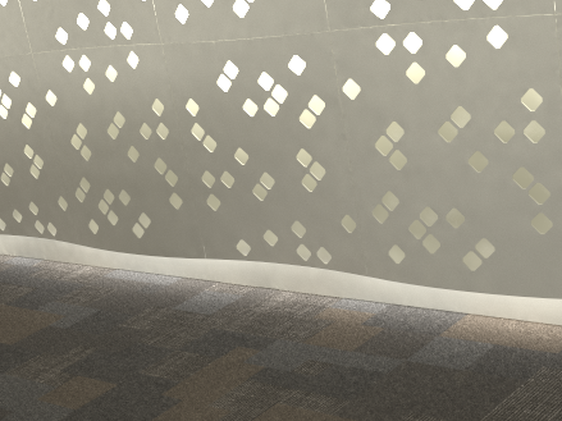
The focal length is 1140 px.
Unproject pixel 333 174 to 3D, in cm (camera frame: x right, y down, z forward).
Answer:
(14, -9, 300)

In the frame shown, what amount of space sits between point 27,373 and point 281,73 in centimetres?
106

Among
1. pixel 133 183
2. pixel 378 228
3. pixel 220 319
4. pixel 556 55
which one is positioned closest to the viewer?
pixel 556 55

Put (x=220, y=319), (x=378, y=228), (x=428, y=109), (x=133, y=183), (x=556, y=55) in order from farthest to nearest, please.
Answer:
(x=133, y=183)
(x=220, y=319)
(x=378, y=228)
(x=428, y=109)
(x=556, y=55)

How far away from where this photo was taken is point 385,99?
2822 millimetres

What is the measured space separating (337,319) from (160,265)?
82 centimetres

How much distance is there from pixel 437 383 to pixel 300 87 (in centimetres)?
85

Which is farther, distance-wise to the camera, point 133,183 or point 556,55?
point 133,183

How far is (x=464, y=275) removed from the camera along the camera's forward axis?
281cm

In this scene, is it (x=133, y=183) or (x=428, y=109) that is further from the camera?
(x=133, y=183)

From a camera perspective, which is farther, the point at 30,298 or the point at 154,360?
the point at 30,298

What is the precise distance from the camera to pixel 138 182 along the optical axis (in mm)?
3490

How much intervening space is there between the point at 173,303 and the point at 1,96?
0.97 m

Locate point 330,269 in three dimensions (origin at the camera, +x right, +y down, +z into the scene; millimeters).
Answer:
(136, 163, 3130)

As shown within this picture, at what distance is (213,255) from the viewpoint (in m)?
3.40

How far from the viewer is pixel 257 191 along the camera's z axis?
3.29m

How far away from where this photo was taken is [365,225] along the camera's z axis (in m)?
2.98

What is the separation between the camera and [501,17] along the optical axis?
101 inches

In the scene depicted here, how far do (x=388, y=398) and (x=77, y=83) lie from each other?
1.55m

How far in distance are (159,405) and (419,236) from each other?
0.80m

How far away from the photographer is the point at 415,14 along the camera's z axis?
107 inches

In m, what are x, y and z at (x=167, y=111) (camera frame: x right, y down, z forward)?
(-0.33, -0.28, 3.32)

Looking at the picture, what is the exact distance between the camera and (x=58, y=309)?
3540 mm
